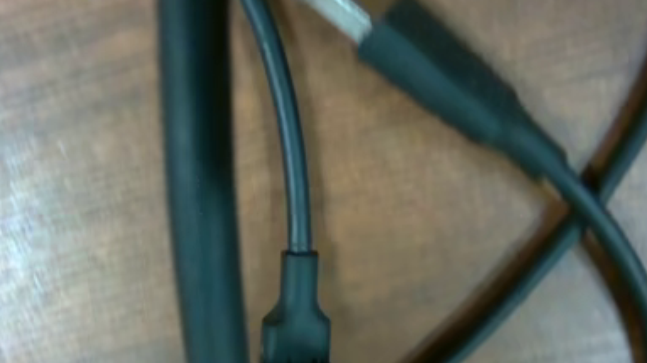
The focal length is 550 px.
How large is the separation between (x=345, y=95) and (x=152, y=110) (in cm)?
3.3

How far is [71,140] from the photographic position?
0.094 metres

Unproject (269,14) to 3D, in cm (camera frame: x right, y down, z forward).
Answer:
(-0.9, -2.8, 9.1)

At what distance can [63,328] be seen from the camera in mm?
97

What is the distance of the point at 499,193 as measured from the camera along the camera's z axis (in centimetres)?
9.8

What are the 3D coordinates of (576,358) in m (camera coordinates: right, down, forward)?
(0.047, 0.033, 0.102)

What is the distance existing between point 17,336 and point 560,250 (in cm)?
9.9

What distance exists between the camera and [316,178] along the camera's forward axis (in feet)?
0.317

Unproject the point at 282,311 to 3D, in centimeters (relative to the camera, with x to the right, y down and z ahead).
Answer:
(-0.7, 2.2, 9.4)

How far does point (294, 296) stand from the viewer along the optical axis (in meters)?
0.094

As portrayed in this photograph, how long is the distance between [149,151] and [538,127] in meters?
0.068

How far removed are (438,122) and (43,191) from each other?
0.071m

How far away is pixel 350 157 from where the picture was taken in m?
0.096

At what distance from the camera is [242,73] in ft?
0.307

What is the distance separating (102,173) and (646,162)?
0.096 metres

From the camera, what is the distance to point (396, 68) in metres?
0.092

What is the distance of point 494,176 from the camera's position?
0.322 feet

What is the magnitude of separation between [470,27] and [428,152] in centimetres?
2.2
